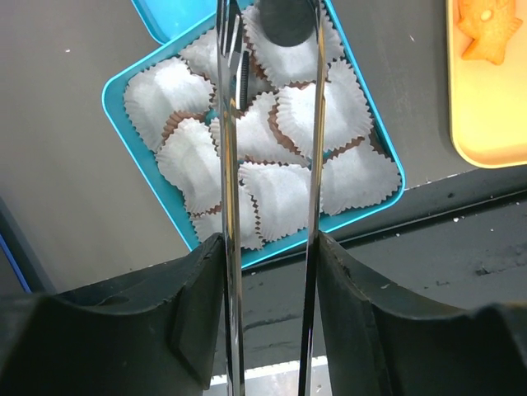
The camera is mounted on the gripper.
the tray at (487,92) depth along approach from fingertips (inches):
6.0
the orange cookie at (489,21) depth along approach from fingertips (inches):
6.6
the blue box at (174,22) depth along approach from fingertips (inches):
8.4
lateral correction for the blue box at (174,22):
left
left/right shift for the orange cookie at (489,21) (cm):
15.9 right
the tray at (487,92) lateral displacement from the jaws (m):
0.177 right
